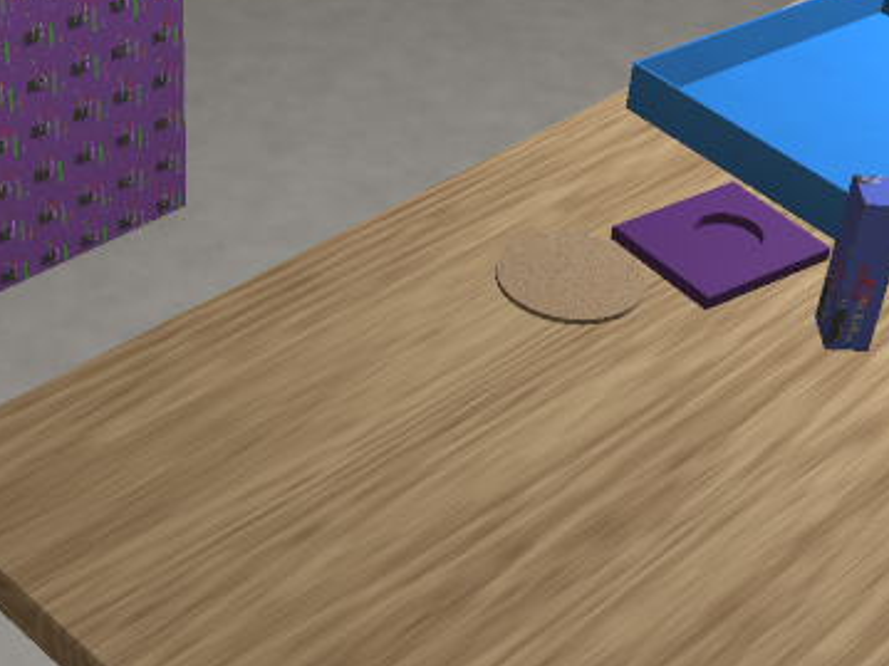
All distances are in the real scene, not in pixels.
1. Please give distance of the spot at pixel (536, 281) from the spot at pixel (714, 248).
11.4 centimetres
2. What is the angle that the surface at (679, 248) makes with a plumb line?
90°
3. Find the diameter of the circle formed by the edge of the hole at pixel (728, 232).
4.2 centimetres
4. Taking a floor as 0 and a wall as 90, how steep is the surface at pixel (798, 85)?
0°
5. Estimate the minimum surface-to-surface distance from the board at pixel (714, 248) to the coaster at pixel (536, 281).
0.5 centimetres
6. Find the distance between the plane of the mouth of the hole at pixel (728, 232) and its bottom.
0.8 centimetres
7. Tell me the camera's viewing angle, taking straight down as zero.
53°
